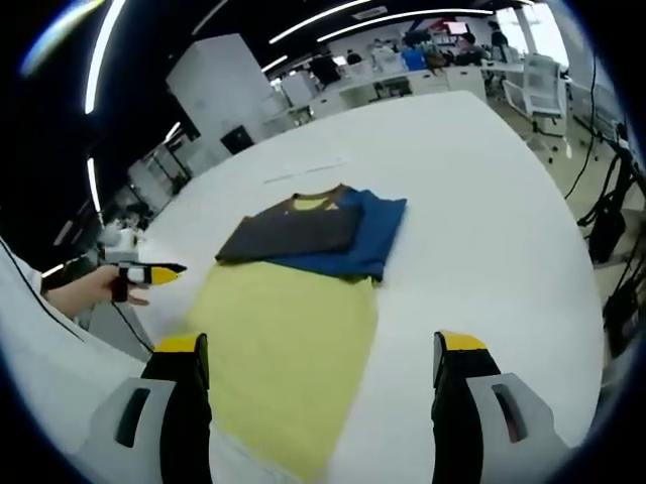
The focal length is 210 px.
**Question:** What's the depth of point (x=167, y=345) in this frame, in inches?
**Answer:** about 3.1 in

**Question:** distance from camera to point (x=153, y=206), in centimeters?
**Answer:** about 426.2 cm

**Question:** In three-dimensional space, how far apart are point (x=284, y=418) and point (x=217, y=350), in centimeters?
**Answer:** about 15.8 cm

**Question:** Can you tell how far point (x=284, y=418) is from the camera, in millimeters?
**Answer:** about 167 mm

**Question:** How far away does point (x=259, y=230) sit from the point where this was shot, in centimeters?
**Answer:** about 43.5 cm

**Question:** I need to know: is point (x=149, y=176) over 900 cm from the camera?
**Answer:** no

